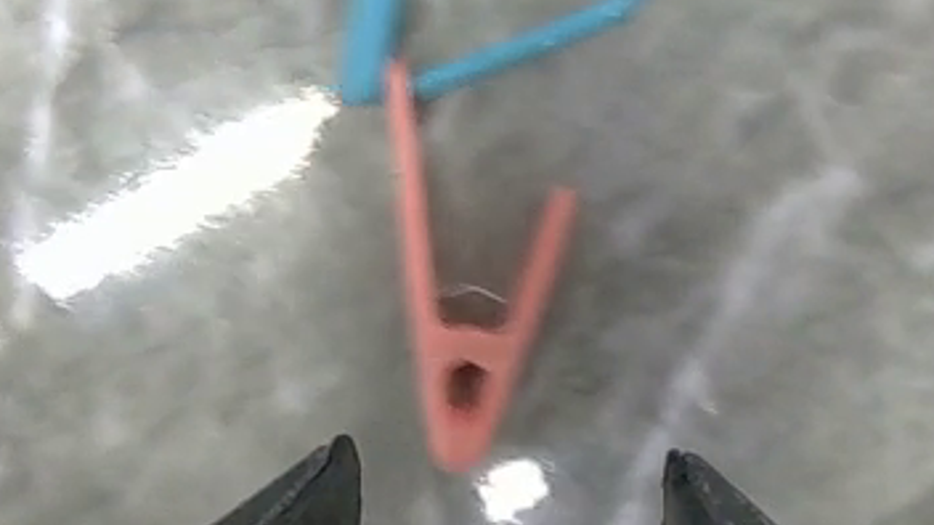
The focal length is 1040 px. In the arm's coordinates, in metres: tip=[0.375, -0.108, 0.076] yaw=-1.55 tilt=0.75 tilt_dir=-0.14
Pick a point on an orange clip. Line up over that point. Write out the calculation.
Orange clip: at (468, 367)
Going straight down, the gripper lands at: (483, 402)
Error right in the image ≈ -0.002 m
Error up in the image ≈ 0.006 m
Image right, in the arm's axes = (cos(yaw), sin(yaw)) = (cos(-1.55), sin(-1.55)) = (0.021, -1.000)
Image up, in the arm's axes = (-sin(yaw), cos(yaw)) = (1.000, 0.021)
Move = error right × image right + error up × image up = -0.002 × (0.021, -1.000) + 0.006 × (1.000, 0.021) = (0.006, 0.002) m
Goal = tip + move = (0.375, -0.108) + (0.006, 0.002) = (0.381, -0.106) m
Length of the move = √(0.006² + 0.002²) = 0.006 m
Lined up to begin with (within 0.02 m)? 0.006 < 0.02, so yes
